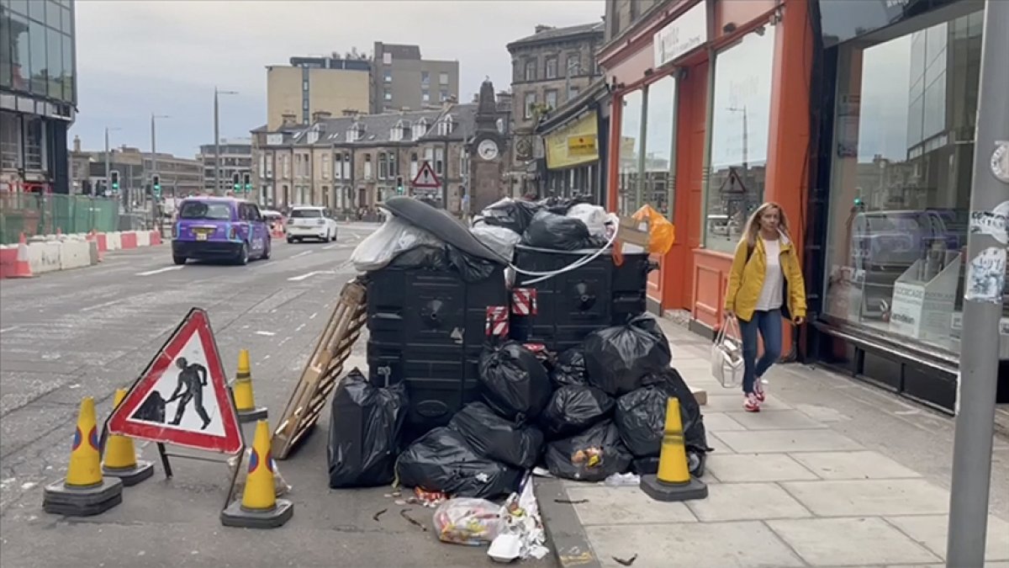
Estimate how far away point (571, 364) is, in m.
5.766
